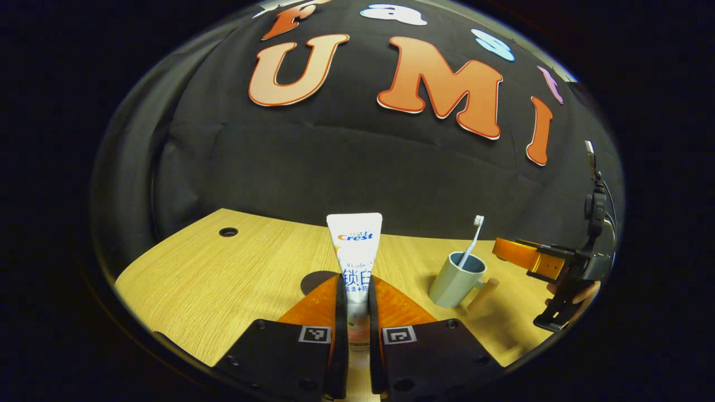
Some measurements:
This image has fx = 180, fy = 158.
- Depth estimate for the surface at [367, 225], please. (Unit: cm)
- 11.3cm.
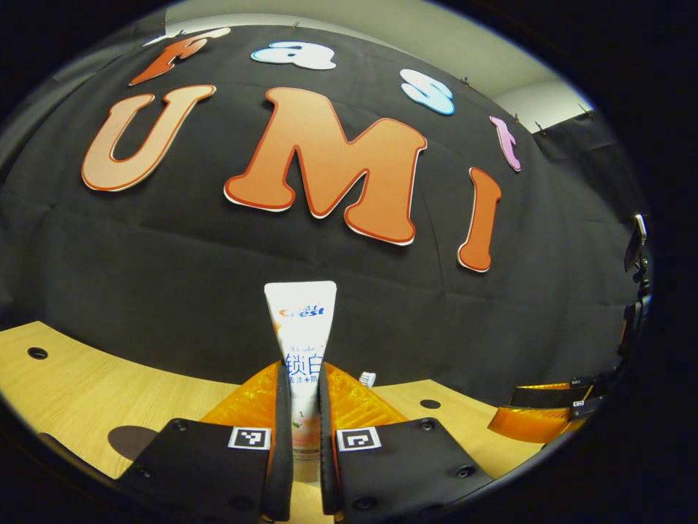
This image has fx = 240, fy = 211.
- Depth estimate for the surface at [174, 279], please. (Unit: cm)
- 31.0cm.
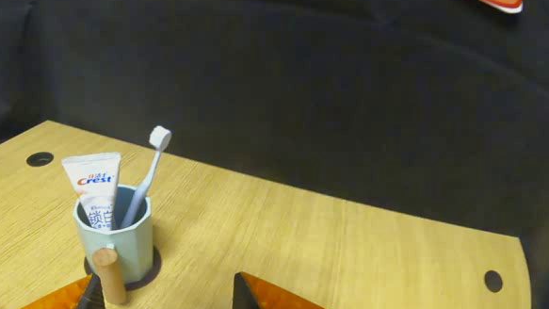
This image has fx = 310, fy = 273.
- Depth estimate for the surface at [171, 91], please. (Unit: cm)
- 46.1cm.
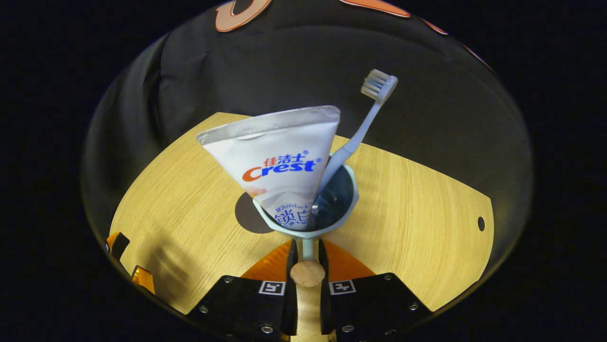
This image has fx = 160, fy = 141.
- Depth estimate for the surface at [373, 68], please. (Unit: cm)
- 18.5cm.
